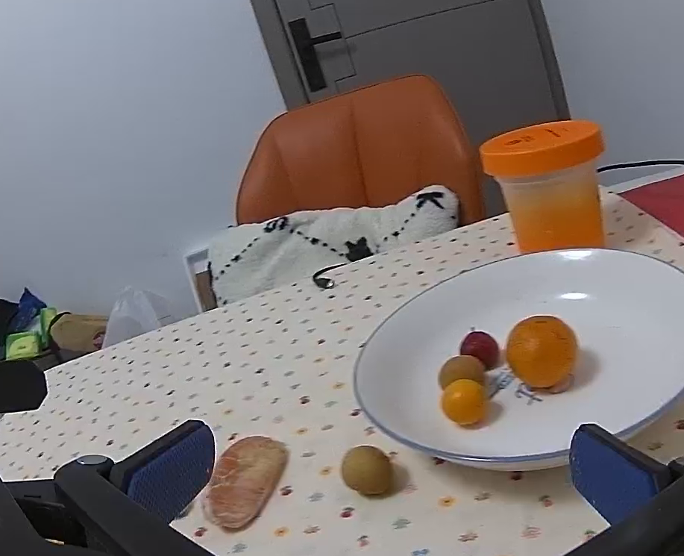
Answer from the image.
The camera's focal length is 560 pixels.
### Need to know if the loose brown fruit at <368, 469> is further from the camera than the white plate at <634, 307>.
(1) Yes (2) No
(2)

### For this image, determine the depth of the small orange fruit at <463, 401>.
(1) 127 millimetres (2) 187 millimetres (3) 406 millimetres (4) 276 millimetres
(4)

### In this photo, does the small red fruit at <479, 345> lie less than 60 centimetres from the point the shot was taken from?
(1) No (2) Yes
(2)

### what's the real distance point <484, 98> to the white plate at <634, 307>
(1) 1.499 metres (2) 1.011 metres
(1)

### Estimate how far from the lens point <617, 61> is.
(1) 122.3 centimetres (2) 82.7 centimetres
(1)

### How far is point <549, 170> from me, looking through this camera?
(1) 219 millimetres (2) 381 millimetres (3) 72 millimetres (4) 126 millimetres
(2)

